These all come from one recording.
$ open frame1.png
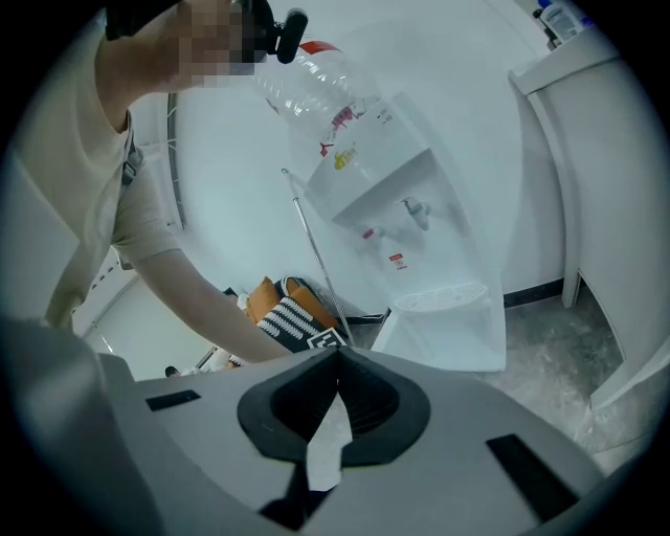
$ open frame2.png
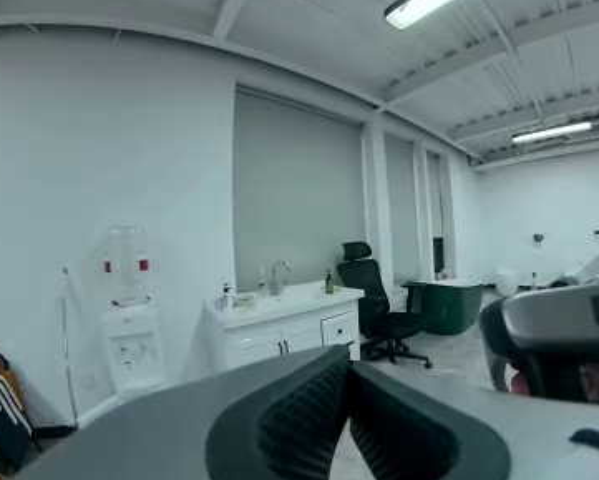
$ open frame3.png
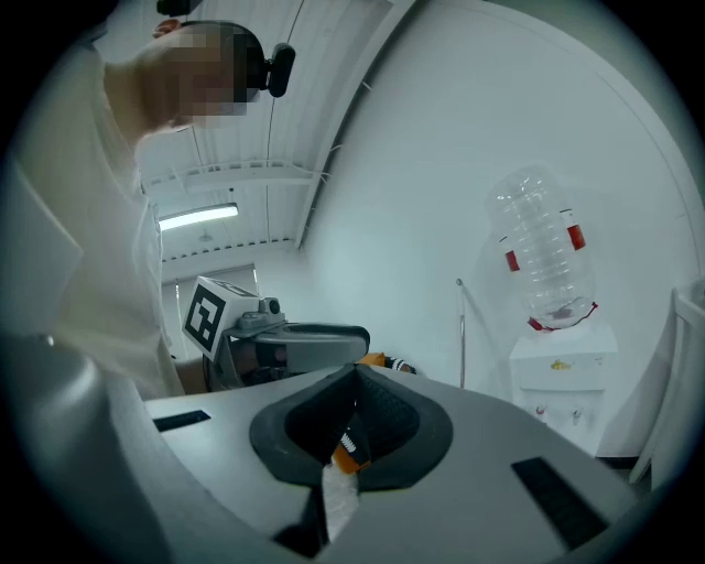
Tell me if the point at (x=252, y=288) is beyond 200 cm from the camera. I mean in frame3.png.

Yes

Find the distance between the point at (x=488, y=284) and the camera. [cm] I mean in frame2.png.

400.1

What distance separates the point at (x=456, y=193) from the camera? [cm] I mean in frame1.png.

19.6

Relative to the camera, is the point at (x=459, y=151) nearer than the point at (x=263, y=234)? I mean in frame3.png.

Yes

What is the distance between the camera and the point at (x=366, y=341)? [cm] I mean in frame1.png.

101.5

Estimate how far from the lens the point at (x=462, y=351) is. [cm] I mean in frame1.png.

49.6

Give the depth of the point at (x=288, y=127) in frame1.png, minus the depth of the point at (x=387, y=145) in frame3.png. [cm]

-43.2

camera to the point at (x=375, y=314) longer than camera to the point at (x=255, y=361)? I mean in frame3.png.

Yes

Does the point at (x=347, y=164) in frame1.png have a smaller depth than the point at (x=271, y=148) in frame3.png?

Yes

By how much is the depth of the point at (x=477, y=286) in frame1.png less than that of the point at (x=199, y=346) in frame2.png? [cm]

140.5

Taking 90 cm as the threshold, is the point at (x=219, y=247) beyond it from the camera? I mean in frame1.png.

Yes

